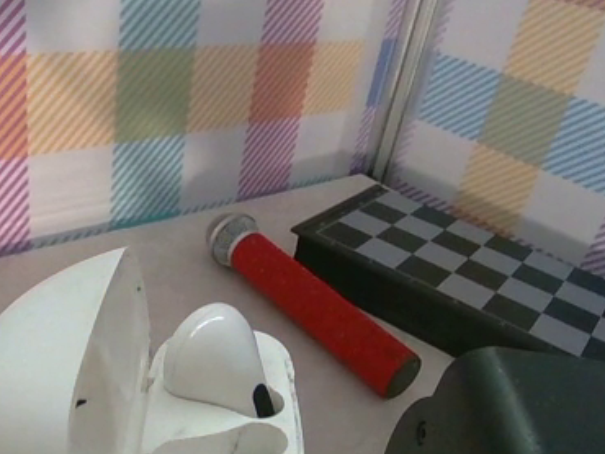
**Real-world size check: the white earbud or the lid, which is smaller?**
the white earbud

**If the white earbud stays put, which way does the lid go to reach it, right or left?**
right

**Measured from the camera, is the chessboard at <465, 288> closer or farther than the white earbud?**
farther

**If the robot picked up the chessboard at <465, 288>, which horizontal direction would it need to carry it to reach the white earbud?**
left

